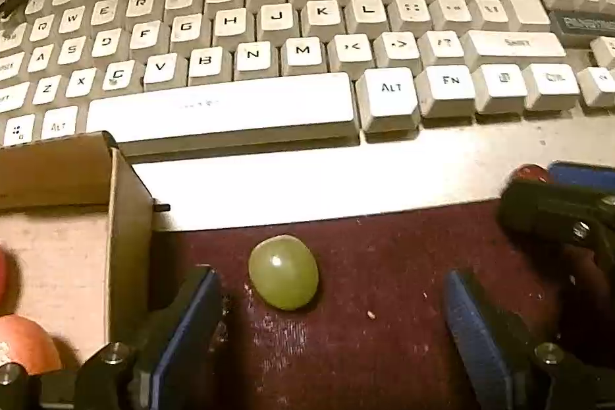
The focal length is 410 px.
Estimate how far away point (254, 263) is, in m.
0.12
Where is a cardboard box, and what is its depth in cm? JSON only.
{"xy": [126, 207], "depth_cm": 11.1}
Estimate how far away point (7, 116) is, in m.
0.14
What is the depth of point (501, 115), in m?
0.16
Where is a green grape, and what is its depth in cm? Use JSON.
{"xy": [283, 272], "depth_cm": 11.8}
